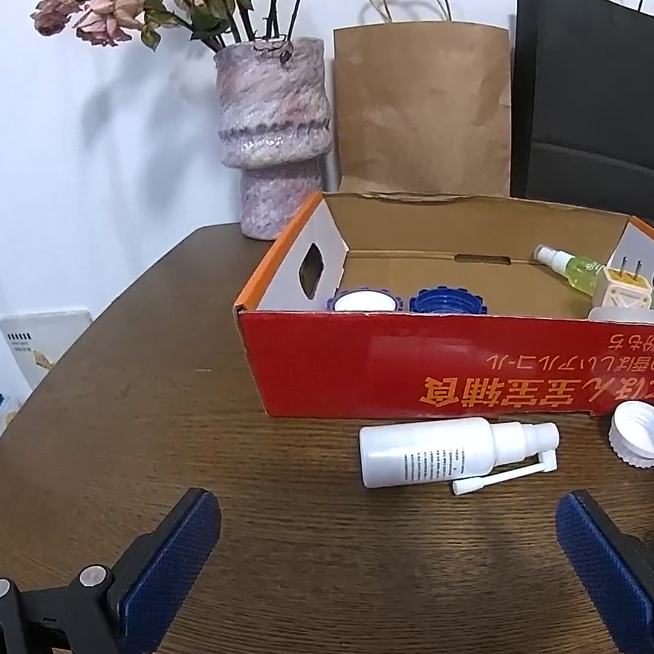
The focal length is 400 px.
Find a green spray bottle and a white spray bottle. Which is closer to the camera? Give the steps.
Green spray bottle: pixel (574, 266), depth: about 32.8 cm
White spray bottle: pixel (441, 450), depth: about 16.9 cm
Compare the depths: 16.9 < 32.8
Answer: white spray bottle
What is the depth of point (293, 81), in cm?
31.6
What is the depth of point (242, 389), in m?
0.24
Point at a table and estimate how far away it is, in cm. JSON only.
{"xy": [325, 643], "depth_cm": 12.5}
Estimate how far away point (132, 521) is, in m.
0.16
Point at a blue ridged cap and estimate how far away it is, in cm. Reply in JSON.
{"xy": [448, 301], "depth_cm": 27.9}
